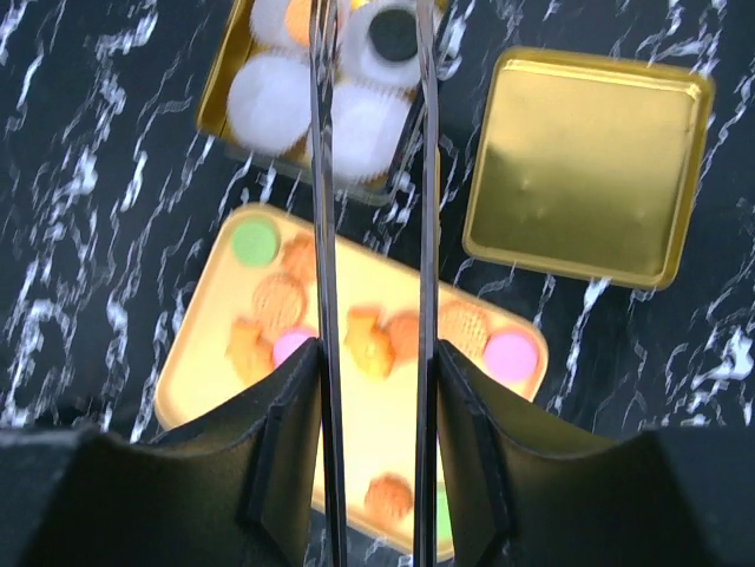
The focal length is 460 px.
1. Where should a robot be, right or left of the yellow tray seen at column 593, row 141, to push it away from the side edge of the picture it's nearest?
right
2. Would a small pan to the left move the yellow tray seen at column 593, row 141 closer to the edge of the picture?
yes
